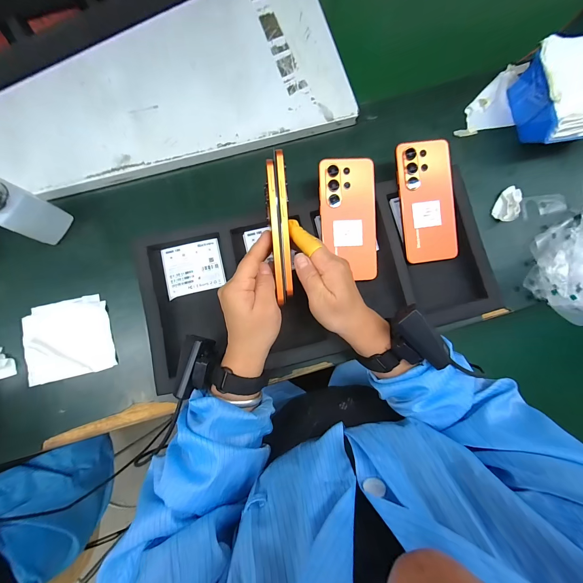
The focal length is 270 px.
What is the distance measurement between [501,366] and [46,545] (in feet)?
3.581

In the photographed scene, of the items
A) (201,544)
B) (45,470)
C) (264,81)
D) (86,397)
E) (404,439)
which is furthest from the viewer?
(45,470)

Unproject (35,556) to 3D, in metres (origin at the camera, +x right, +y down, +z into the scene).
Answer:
(-0.398, 0.412, 0.421)

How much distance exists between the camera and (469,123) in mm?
430

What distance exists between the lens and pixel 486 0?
0.816 m

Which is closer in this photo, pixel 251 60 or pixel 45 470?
pixel 251 60

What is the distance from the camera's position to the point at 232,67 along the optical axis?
1.360 ft

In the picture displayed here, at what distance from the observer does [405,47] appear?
3.469ft

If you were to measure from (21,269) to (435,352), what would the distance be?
550mm

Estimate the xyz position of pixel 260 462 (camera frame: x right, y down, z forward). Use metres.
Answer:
(-0.036, 0.195, 0.309)

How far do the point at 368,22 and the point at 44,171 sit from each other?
1.356 metres

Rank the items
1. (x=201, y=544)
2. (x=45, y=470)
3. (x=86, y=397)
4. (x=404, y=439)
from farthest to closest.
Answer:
(x=45, y=470), (x=86, y=397), (x=404, y=439), (x=201, y=544)

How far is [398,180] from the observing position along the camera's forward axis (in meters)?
0.381

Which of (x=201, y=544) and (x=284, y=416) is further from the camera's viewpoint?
(x=284, y=416)

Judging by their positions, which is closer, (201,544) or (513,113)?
(201,544)

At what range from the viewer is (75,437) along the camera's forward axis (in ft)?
1.188

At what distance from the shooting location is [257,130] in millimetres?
403

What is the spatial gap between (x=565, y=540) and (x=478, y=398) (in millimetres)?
133

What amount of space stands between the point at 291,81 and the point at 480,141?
31.3cm

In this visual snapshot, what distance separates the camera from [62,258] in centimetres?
39.0

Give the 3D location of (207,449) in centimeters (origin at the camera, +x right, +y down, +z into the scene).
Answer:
(-8.4, 15.7, 27.0)

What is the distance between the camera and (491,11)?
2.664 feet

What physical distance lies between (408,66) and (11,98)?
1287 millimetres
